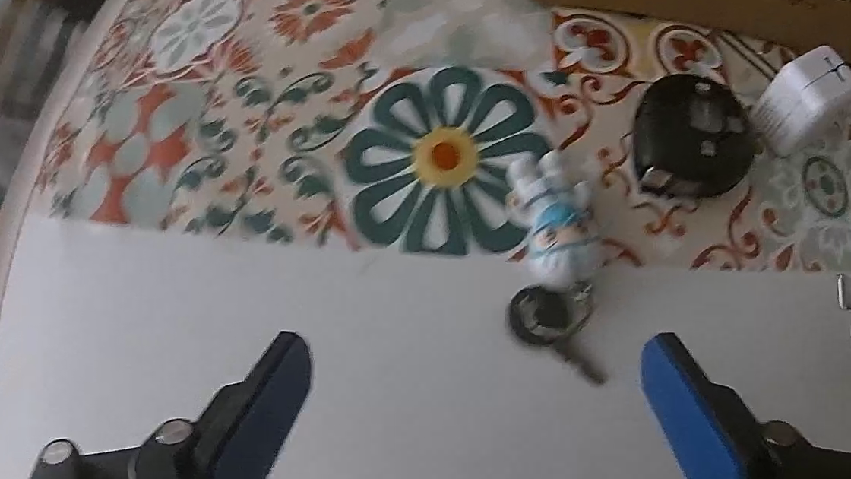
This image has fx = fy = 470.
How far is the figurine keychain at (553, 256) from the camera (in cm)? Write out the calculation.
True span ≈ 7.5 cm
Endpoints: (550, 152), (556, 355)
Span in the image = √((556 - 550)² + (355 - 152)²) = 203 px
Distance = focal length × true span / span in the image = 470 × 7.5 / 203 = 17.4 cm
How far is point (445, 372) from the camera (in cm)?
16.0
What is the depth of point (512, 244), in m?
0.178
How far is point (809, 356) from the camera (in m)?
0.150
